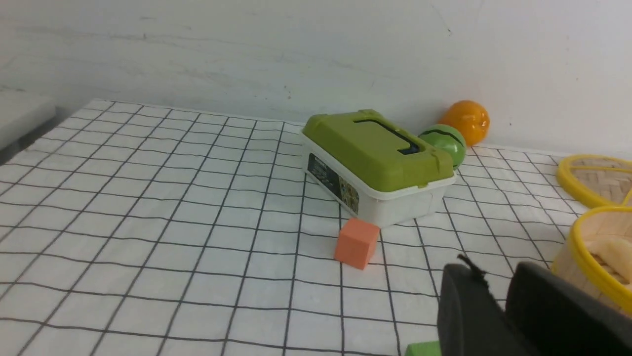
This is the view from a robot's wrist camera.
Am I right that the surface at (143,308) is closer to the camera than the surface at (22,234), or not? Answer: Yep
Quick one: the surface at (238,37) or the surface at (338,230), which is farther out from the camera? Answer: The surface at (238,37)
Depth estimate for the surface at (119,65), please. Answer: 74.2 centimetres
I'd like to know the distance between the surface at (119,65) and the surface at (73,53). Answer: 7.3 centimetres
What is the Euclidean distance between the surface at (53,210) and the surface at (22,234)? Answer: 4.6 centimetres
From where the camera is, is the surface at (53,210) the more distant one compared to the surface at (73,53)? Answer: Nope
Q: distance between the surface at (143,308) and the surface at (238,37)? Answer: 47.9 centimetres
